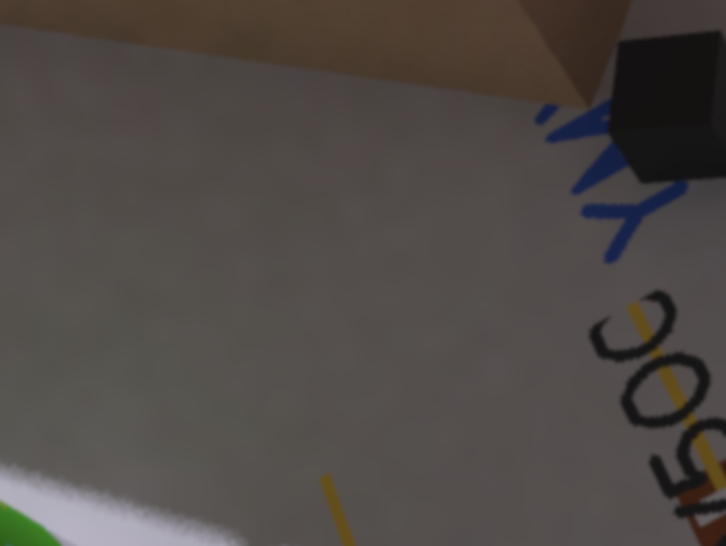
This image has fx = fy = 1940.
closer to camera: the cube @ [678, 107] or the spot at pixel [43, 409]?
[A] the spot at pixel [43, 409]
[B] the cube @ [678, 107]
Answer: B
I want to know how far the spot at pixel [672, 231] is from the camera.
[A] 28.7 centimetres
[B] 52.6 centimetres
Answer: B
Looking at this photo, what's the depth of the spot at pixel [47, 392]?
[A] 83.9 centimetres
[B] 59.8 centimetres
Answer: B
